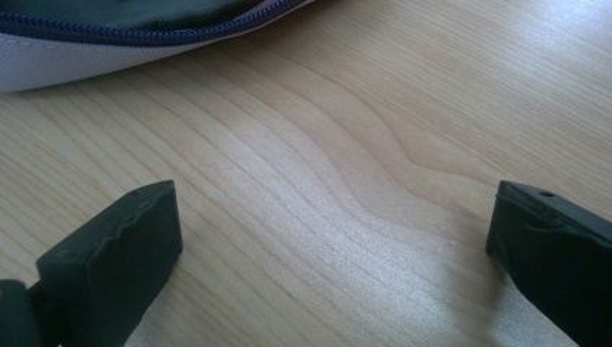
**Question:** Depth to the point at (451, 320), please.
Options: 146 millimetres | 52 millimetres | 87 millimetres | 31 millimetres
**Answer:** 87 millimetres

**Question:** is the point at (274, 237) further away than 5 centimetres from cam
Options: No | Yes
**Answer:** Yes

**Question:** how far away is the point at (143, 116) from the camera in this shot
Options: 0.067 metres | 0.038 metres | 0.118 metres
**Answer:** 0.118 metres

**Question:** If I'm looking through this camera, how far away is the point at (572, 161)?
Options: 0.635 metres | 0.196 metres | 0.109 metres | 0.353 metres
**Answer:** 0.109 metres

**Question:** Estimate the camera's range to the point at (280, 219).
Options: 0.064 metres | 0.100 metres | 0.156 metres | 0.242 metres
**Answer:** 0.100 metres

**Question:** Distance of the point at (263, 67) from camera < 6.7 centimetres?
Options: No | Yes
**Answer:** No

